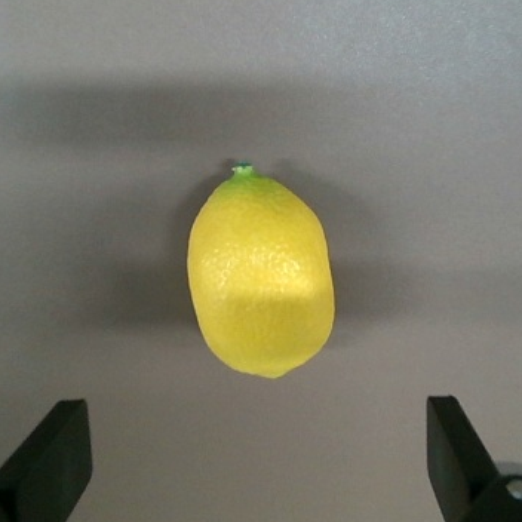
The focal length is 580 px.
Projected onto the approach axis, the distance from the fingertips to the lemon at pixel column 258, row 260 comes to 6.0 cm.
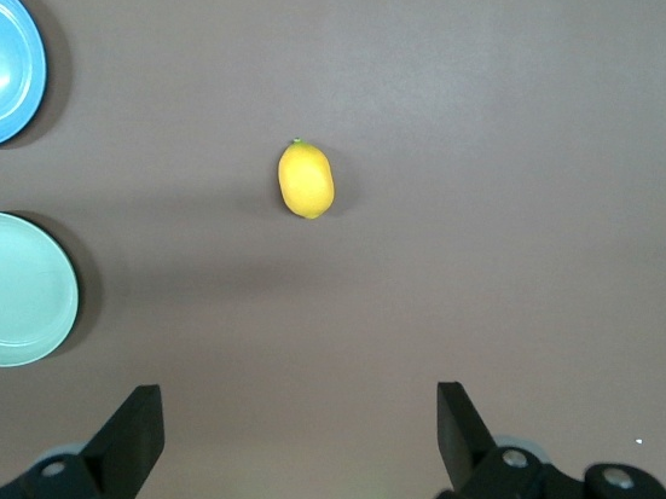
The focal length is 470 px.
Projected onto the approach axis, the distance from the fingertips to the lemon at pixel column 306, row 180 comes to 35.8 cm.
